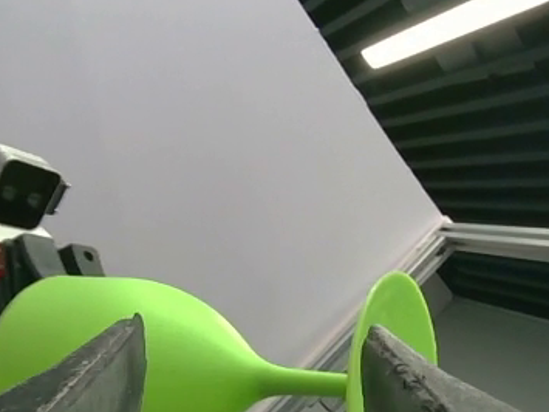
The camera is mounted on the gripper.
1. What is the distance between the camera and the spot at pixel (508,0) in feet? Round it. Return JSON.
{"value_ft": 7}
